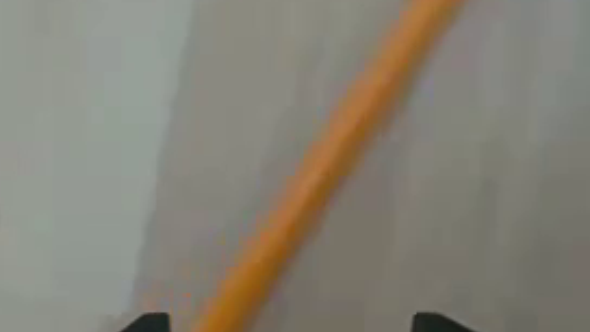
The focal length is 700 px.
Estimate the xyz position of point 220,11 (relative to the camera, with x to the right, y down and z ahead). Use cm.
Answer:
(-1.6, -3.1, 14.7)

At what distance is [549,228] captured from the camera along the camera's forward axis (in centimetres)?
13.4

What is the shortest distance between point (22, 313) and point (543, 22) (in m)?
0.122

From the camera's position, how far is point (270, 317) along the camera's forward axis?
140 millimetres

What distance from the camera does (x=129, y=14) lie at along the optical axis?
15.0cm

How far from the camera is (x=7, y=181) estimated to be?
0.151 meters

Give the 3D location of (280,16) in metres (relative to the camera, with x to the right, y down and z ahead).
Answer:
(-0.003, -0.030, 0.144)

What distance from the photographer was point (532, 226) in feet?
0.441

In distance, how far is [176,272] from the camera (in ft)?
0.472

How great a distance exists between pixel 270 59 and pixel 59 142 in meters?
0.049

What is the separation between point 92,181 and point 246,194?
34 mm

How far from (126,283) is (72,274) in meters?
0.013

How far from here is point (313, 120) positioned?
0.142 metres

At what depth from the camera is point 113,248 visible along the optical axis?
147 mm
